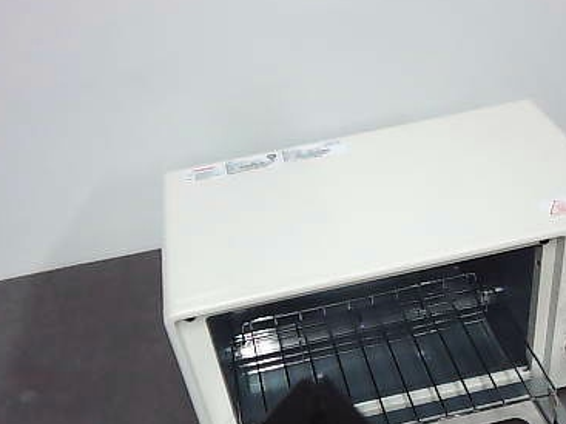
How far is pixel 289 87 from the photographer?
0.832 meters

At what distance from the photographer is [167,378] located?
0.723 metres

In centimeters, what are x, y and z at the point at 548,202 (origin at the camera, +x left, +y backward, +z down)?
(-20.2, -52.8, -0.7)

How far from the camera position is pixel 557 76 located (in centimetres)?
87.1

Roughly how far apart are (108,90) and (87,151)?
0.083 metres

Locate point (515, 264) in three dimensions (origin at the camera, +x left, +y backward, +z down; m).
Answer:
(-0.198, -0.588, 0.045)

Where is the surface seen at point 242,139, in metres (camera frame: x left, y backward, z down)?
(0.048, -0.861, -0.088)

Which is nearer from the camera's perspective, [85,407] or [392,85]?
[85,407]

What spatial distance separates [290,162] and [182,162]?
0.262 meters

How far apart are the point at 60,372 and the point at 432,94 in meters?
0.538

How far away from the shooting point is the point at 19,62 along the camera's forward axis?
77.5cm

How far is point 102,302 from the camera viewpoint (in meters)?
0.843

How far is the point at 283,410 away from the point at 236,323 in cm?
57.8

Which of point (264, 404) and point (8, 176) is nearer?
point (264, 404)

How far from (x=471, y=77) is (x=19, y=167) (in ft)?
1.795

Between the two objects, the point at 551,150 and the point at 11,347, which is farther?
the point at 11,347

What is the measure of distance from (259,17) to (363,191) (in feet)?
0.973

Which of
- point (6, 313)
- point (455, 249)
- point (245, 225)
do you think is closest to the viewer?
point (455, 249)

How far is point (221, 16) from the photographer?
0.778 m

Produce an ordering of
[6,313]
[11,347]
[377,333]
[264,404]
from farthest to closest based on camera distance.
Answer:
[6,313], [11,347], [377,333], [264,404]

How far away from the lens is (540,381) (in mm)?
595

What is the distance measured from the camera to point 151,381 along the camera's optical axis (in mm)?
725

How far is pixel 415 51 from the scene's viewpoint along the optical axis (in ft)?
2.722
